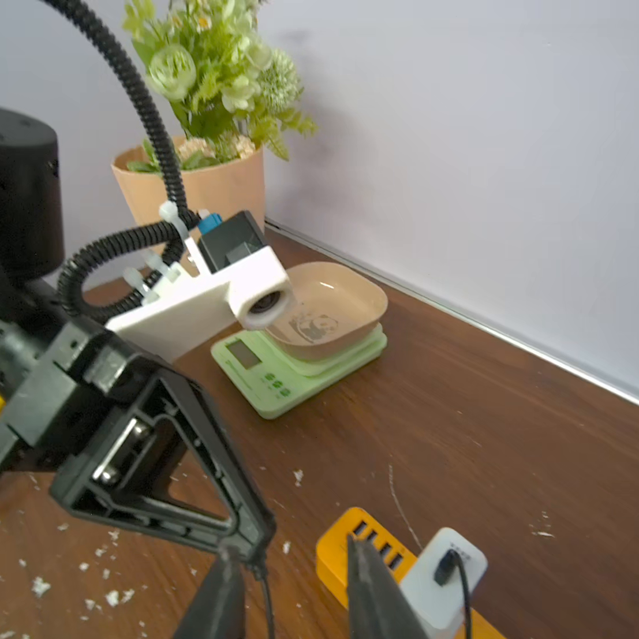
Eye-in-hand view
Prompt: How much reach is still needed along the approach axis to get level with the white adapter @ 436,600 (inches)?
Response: 2.7

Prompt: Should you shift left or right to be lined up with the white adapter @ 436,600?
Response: right

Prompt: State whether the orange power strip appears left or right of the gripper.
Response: right

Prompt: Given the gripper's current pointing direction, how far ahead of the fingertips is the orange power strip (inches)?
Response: 5.7

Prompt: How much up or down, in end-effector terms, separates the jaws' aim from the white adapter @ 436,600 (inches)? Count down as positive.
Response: 4.6

